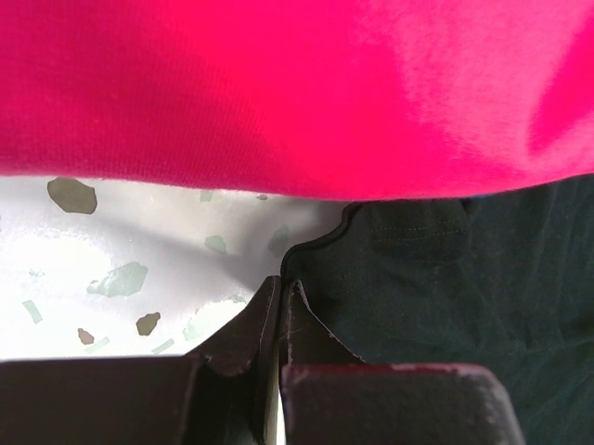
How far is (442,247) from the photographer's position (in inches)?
8.45

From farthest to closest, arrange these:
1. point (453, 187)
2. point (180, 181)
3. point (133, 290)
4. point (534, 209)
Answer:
point (534, 209) > point (133, 290) > point (453, 187) > point (180, 181)

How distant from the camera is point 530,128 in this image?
3.36 inches

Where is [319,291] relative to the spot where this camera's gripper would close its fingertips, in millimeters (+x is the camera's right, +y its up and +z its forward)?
(17, -12, 51)

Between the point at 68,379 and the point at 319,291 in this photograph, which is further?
the point at 319,291

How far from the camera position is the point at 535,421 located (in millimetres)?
280

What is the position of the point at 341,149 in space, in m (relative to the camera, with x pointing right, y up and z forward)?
(0.007, 0.014, 0.068)

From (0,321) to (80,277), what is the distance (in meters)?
0.03

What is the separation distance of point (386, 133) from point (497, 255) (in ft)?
0.69

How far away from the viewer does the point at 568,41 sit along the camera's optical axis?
0.09 m

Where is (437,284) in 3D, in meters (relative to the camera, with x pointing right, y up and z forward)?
(0.083, -0.036, 0.223)

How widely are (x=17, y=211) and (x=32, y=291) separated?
0.03 m

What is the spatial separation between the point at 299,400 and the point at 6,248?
160mm

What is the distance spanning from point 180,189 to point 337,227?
0.08 meters

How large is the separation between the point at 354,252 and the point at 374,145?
136 mm

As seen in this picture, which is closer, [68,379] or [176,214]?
[68,379]

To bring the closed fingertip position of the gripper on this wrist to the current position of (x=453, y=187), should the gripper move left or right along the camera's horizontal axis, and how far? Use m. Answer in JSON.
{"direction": "right", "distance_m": 0.045}

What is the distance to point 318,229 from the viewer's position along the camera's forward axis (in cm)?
18.9

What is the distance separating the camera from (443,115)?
0.07 m

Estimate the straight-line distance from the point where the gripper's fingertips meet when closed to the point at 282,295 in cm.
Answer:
2.5

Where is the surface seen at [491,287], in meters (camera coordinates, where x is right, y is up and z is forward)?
(0.127, -0.042, 0.241)

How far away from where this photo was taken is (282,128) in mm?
61

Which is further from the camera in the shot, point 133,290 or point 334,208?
point 334,208

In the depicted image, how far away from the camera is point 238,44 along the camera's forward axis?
51 mm

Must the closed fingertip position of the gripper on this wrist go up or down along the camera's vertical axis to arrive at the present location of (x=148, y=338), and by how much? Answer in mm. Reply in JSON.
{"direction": "down", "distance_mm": 28}

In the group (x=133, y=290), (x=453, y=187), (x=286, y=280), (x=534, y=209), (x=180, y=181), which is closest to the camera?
(x=180, y=181)

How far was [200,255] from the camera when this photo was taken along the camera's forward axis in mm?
168
